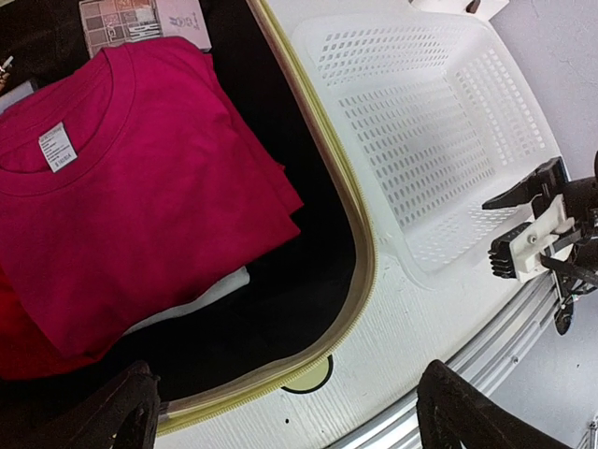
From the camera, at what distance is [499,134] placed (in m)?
0.404

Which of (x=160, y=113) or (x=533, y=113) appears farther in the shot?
(x=533, y=113)

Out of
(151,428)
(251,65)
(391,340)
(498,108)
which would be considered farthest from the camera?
(498,108)

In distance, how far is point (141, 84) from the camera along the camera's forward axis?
0.233m

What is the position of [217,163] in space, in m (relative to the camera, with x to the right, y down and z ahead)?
(-0.060, -0.046, 0.253)

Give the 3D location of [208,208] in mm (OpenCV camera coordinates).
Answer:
(-62, -9, 238)

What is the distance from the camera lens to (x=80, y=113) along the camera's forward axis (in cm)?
21.4

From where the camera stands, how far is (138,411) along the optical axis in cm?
8.1

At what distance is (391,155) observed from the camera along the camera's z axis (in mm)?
370

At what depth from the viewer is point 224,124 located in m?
0.267

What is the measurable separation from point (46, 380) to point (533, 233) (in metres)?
0.421

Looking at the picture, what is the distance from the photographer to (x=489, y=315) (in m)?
0.375

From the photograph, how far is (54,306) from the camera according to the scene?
18.5 cm

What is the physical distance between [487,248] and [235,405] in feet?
0.859

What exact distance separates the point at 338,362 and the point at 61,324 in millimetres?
260

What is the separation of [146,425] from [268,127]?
0.769 feet

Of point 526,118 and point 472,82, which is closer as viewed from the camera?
point 526,118
